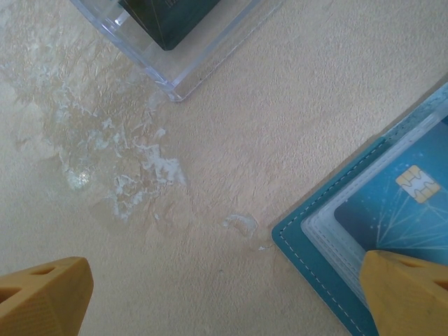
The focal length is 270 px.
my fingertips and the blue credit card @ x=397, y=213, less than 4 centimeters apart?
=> no
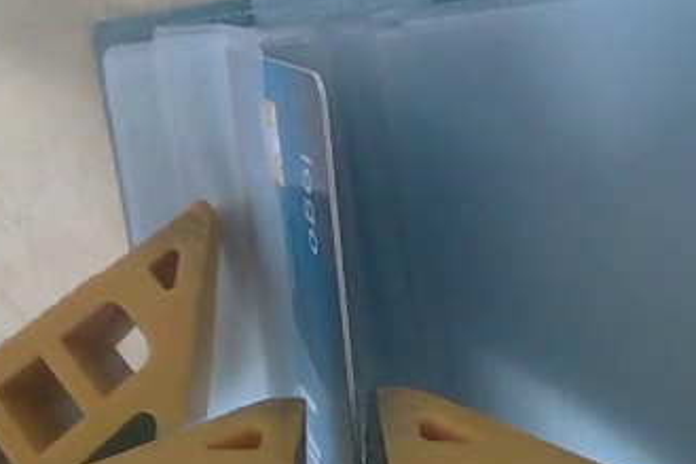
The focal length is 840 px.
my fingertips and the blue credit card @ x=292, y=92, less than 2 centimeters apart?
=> no
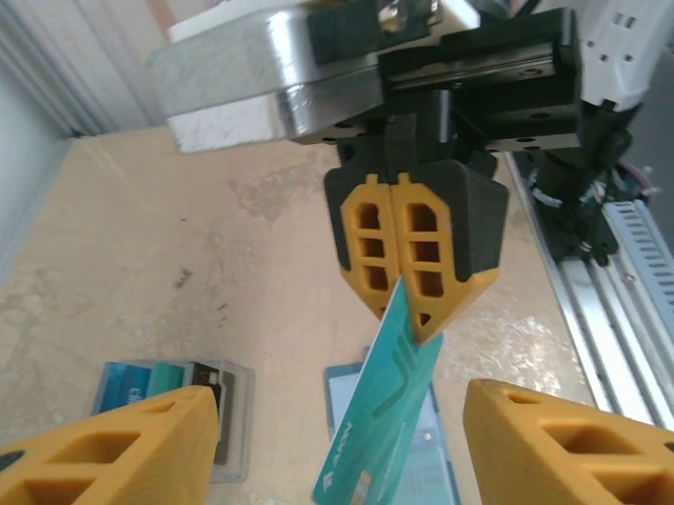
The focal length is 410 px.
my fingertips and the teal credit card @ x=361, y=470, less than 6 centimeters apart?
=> yes
